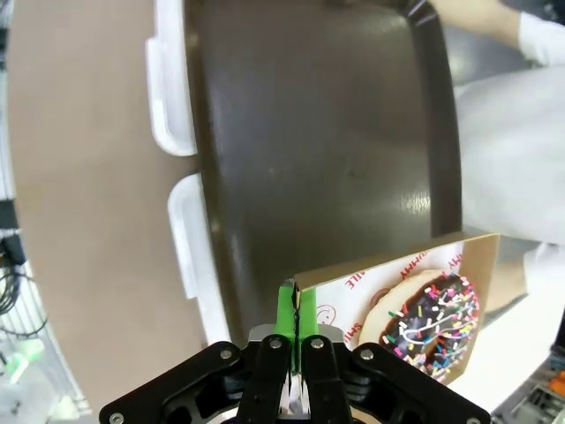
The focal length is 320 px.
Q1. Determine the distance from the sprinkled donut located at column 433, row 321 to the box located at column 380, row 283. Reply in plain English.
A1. Straight line: 0.038 meters.

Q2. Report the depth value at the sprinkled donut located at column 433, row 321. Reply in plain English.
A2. 0.158 meters or so.

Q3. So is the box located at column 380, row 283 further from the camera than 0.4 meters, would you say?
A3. No.

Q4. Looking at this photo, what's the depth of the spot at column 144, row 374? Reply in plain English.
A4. 0.480 meters.

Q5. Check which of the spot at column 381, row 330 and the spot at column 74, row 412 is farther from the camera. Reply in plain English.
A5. The spot at column 74, row 412 is deeper.

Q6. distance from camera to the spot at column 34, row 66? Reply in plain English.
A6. Looks like 0.342 meters.

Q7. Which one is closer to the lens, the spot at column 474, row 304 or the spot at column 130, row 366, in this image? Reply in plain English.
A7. That would be the spot at column 474, row 304.

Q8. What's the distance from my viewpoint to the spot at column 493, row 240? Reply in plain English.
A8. 0.176 meters.

